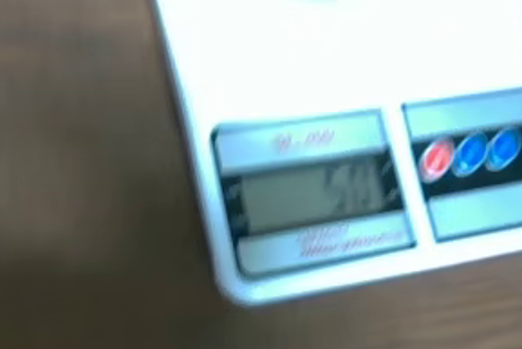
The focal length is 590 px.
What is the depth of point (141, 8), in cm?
24.1
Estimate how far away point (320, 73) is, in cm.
21.8
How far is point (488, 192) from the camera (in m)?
0.22
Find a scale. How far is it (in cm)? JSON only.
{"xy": [389, 158], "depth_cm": 21.6}
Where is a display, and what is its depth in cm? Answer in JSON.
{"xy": [327, 192], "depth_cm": 21.0}
